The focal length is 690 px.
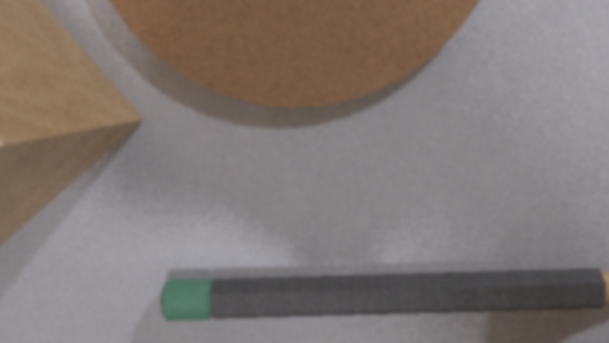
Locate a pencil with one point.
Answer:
(395, 293)

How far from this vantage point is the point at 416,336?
6.79 inches

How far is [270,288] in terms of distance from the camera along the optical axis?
165mm

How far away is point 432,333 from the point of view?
0.172 m

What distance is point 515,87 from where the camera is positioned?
0.535 feet

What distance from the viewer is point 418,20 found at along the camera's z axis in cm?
15.9

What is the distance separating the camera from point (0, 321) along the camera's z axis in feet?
0.586

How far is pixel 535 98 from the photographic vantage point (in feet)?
0.536

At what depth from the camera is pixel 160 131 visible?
170 millimetres
